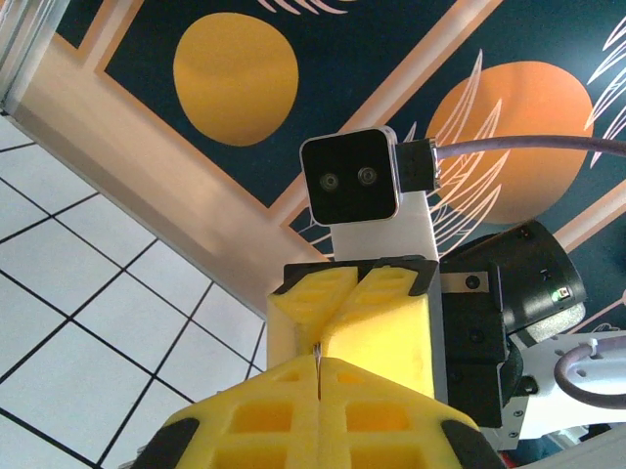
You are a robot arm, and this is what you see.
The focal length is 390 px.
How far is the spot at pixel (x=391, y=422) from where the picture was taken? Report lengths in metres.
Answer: 0.072
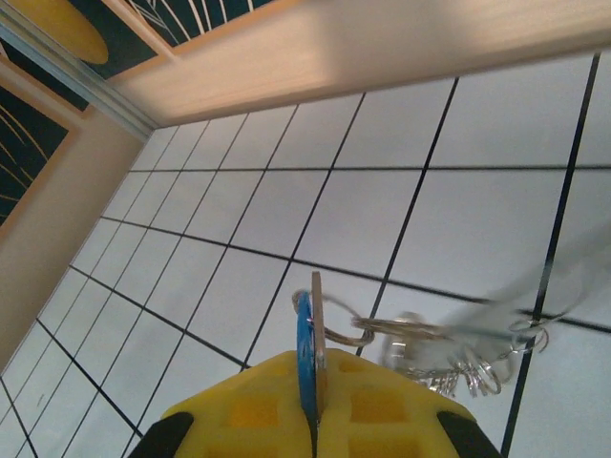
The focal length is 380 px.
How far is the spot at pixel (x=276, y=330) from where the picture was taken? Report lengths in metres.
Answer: 0.319
